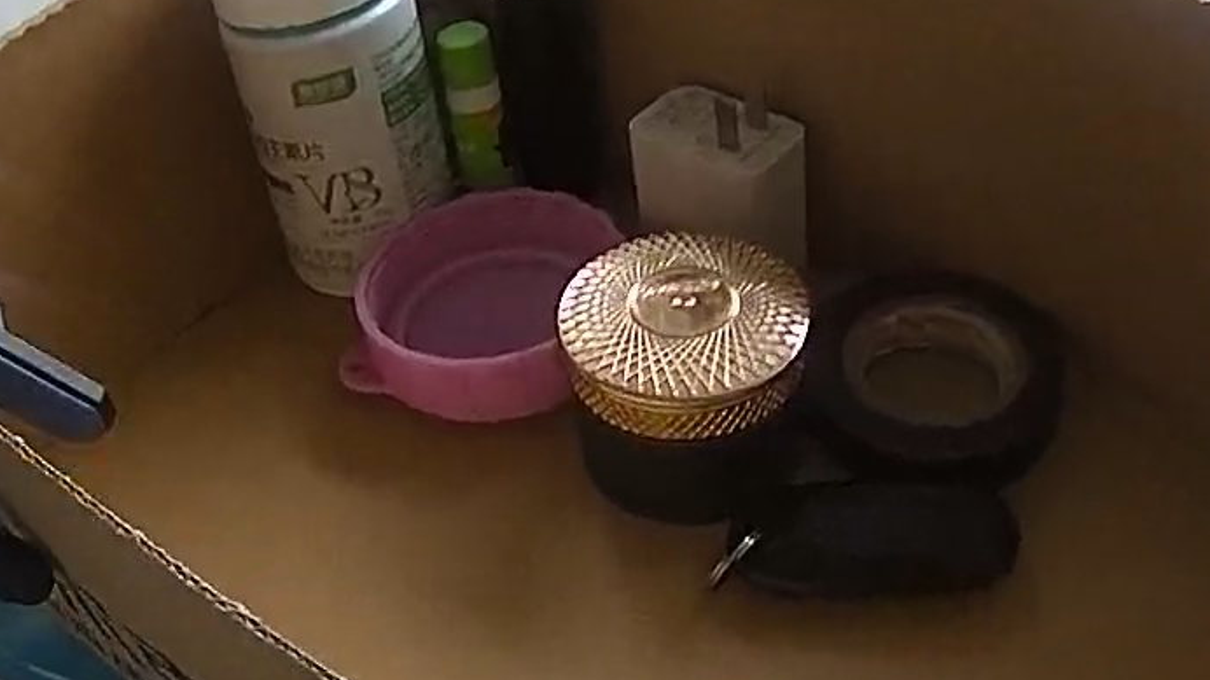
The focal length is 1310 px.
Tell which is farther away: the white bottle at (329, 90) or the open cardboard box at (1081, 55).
The white bottle.
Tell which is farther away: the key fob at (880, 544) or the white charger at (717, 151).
The white charger.
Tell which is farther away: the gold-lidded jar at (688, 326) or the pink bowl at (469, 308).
The pink bowl.
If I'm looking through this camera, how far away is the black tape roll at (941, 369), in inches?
Around 14.9 in.
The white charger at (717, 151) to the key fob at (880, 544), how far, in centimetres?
Around 13.5 cm.
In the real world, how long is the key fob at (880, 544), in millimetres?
Around 76 mm.
